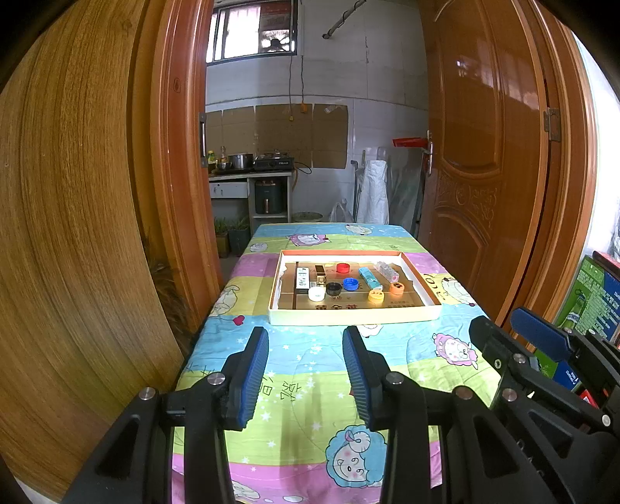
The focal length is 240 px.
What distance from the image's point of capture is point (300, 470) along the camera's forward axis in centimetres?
17.7

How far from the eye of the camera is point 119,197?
0.181 metres

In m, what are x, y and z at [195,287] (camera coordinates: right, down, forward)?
(-0.189, 0.029, 0.372)

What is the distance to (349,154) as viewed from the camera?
83.44 inches

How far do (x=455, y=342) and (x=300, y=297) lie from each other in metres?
0.292

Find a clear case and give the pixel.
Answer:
[386,270]

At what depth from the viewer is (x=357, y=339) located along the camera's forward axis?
0.105m

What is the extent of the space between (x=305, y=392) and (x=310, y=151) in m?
2.258

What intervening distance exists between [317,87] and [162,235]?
7.526ft

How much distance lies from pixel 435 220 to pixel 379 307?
0.926 meters

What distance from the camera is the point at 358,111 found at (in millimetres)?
1906

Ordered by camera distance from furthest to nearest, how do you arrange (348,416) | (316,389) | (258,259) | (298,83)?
(298,83), (258,259), (316,389), (348,416)

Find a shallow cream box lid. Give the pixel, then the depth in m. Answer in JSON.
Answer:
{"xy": [355, 319], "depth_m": 0.372}

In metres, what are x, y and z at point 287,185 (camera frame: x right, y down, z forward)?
(-0.155, -0.677, 1.795)

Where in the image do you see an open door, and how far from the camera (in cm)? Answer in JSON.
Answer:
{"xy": [484, 174], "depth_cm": 63.5}

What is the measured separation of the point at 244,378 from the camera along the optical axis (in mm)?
79

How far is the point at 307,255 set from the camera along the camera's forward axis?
0.566m

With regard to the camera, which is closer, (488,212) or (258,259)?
(258,259)

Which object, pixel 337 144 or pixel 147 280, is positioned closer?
pixel 147 280

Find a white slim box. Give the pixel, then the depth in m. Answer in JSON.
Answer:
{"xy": [301, 277], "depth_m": 0.479}

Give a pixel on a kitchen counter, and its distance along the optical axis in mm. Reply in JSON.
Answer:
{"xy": [248, 174], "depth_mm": 1695}

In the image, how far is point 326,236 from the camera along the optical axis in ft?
2.395

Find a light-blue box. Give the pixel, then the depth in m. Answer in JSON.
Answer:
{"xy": [368, 276], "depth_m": 0.485}
